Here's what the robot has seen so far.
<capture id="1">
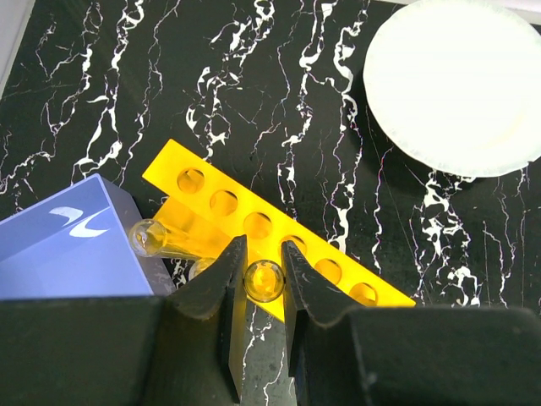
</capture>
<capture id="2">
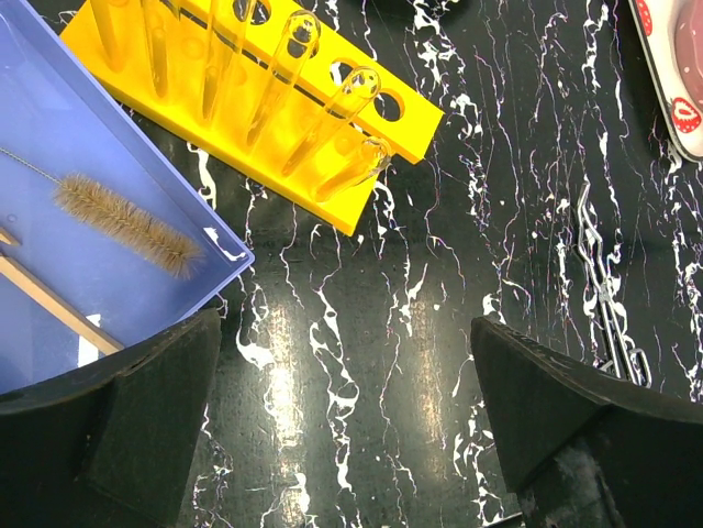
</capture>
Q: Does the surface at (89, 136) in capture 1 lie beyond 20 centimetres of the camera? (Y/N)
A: Y
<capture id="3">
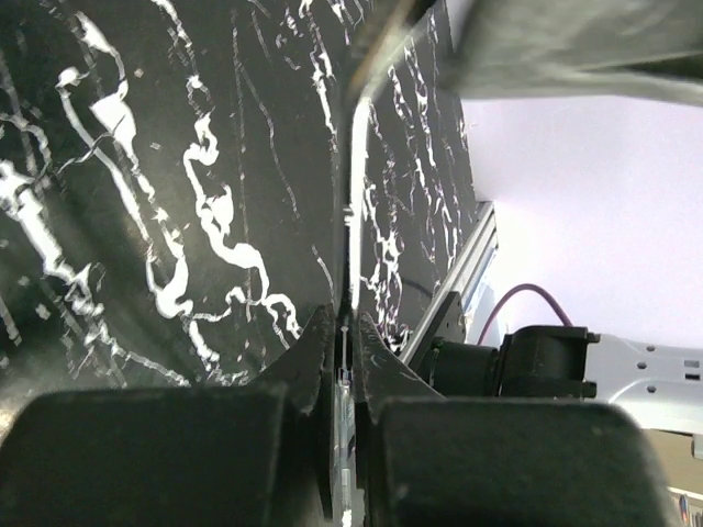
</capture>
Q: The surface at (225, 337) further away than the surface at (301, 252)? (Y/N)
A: N
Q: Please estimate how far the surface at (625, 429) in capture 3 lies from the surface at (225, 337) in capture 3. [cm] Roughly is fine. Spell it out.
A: twenty centimetres
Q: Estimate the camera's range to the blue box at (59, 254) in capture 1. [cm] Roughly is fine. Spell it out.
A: thirty-three centimetres
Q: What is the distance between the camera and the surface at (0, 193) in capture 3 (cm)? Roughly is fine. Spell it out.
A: fourteen centimetres
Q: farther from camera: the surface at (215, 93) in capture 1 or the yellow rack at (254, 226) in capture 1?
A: the surface at (215, 93) in capture 1
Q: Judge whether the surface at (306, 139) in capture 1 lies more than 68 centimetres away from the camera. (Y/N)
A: N
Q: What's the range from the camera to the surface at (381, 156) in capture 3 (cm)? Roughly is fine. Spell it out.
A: thirty-five centimetres
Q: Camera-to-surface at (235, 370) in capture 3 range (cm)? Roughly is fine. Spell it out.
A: twenty-two centimetres
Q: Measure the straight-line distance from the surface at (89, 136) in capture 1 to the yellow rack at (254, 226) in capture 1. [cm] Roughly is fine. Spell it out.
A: twenty-three centimetres
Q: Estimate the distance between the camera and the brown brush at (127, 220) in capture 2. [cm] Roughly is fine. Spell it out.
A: twenty-eight centimetres
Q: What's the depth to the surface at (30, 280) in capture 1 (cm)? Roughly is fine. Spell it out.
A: thirty-two centimetres
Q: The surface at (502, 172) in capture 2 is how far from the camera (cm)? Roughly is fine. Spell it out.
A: forty-two centimetres
